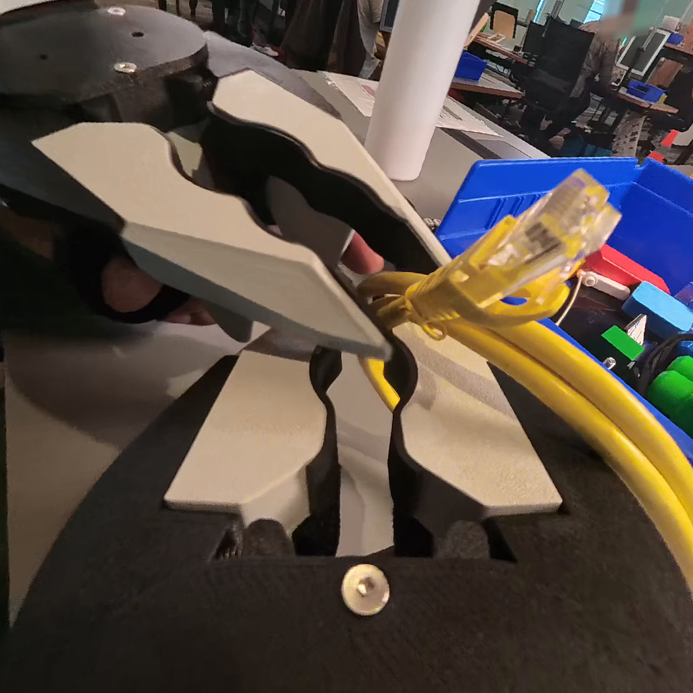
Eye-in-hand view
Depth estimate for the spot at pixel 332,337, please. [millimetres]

87 mm.

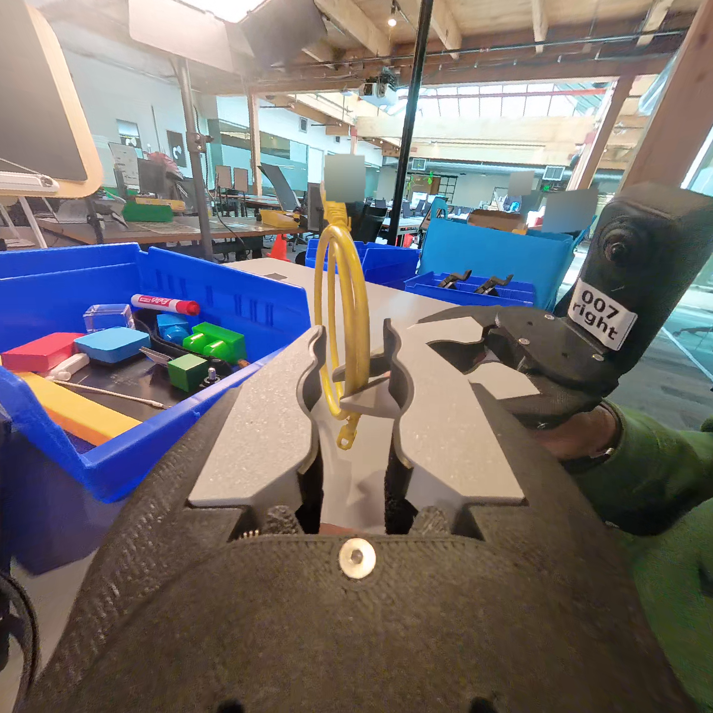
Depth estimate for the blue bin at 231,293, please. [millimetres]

341 mm.

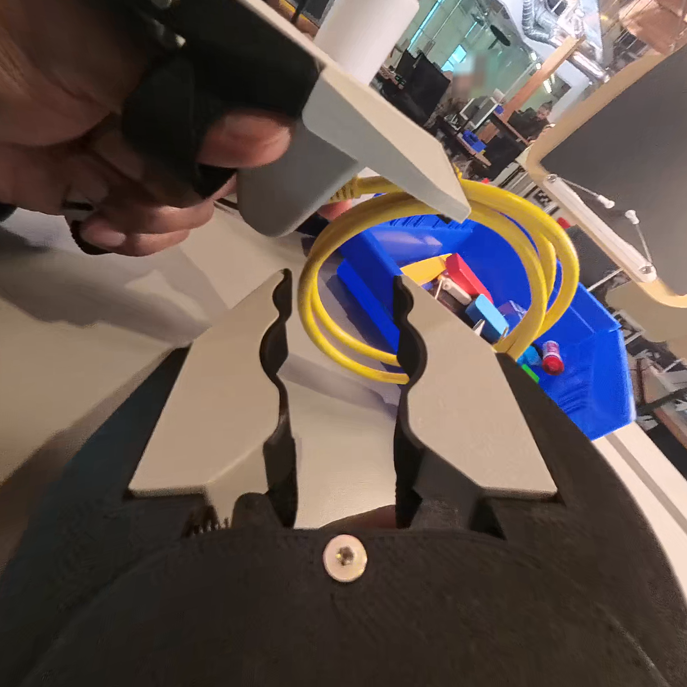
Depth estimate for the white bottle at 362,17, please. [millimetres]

322 mm.

